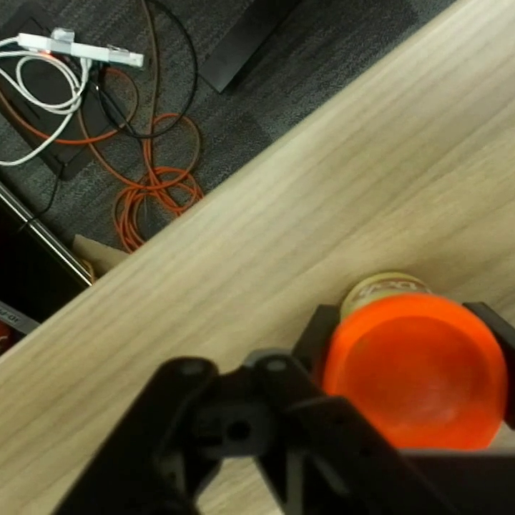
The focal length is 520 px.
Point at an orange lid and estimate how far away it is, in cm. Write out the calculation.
Position in the image: (416, 372)
Edges: (338, 323), (503, 418)
Apparent size = sqrt((503 - 338)^2 + (418 - 323)^2) = 190 px
True size: about 5.2 cm
Depth = focal length * true size / apparent size = 520 * 5.2 / 190 = 14.2 cm
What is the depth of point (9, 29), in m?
1.244
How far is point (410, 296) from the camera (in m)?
0.147
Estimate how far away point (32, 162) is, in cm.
131.9
